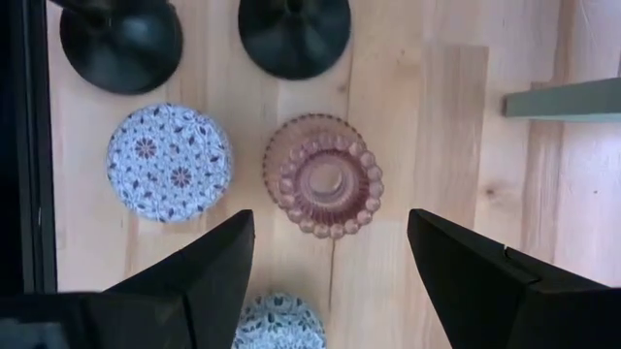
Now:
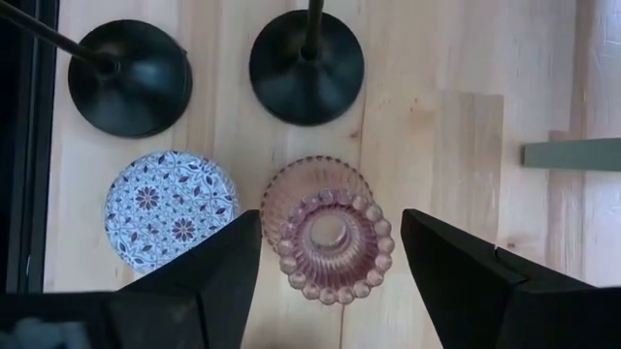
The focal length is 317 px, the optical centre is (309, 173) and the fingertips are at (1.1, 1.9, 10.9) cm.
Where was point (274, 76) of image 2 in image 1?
[262, 29]
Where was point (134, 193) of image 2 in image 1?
[133, 144]
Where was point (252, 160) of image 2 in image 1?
[244, 114]
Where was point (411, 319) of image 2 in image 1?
[396, 260]
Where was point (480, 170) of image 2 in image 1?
[463, 120]
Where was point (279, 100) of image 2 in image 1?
[268, 54]
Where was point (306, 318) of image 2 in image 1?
[300, 247]
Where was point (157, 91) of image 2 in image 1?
[148, 46]
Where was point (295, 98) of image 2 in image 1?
[283, 52]
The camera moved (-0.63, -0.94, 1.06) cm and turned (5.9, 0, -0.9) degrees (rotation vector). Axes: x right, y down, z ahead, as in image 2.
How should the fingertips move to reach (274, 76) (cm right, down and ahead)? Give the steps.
Same point in image 1: (262, 29)
Lens distortion: small
With the camera's turn undone = (262, 29) rotated by (-5.9, 0, 0.9) degrees = (266, 66)
Shift in y = 66 − 76 = -10 px
Pixels from centre = 66 − 173 = -107 px
Depth = (focal length × move down − pixels from centre × move ahead) ÷ shift = (317 × (-0.94) − (-107) × 1.06) ÷ (-10) = (-297.98 − (-113.42)) ÷ (-10) = -184.56 ÷ (-10) = 18.5 cm
Right of the camera = (x − centre x) × depth ÷ focal length = (274 − 309) × 18.5 ÷ 317 = -2.0 cm
Down from the camera = (y − centre y) × depth ÷ focal length = (76 − 173) × 18.5 ÷ 317 = -5.7 cm
Offset = (right, down, depth) − fingertips = (-2.0, -5.7, 18.5) − (1.1, 1.9, 10.9) = (-3.1, -7.6, 7.6) cm
Between the fingers? no
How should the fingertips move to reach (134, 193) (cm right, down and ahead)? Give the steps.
Same point in image 1: (133, 144)
Lens distortion: small
With the camera's turn undone = (133, 144) rotated by (-5.9, 0, 0.9) degrees = (134, 174)
Shift in y = 174 − 193 = -19 px
Pixels from centre = 174 − 173 = 1 px
Depth = (focal length × move down − pixels from centre × move ahead) ÷ shift = (317 × (-0.94) − 1 × 1.06) ÷ (-19) = (-297.98 − 1.06) ÷ (-19) = -299.04 ÷ (-19) = 15.7 cm
Right of the camera = (x − centre x) × depth ÷ focal length = (134 − 309) × 15.7 ÷ 317 = -8.7 cm
Down from the camera = (y − centre y) × depth ÷ focal length = (193 − 173) × 15.7 ÷ 317 = 1.0 cm
Offset = (right, down, depth) − fingertips = (-8.7, 1.0, 15.7) − (1.1, 1.9, 10.9) = (-9.8, -0.9, 4.8) cm
Between the fingers? no
